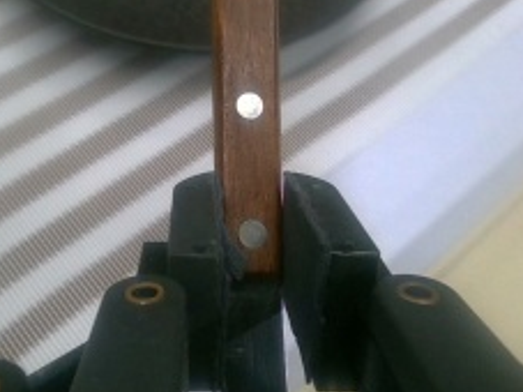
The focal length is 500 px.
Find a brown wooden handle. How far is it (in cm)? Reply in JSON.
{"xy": [236, 65], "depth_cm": 9.9}
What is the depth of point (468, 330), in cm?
6.3
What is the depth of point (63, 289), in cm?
17.8
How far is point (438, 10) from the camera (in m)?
0.262
